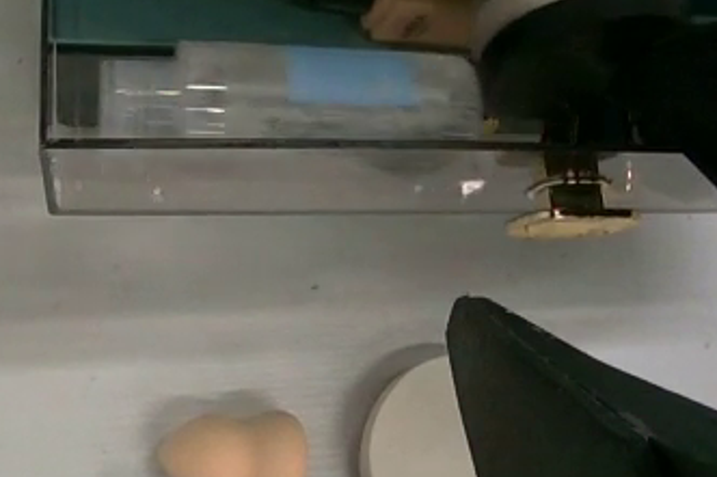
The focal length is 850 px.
Question: Give the distance from the end effector fingertips to the gold knob at (566,219). Measure in centimeters. No need to be exact. Write numbers in words.
Answer: fifteen centimetres

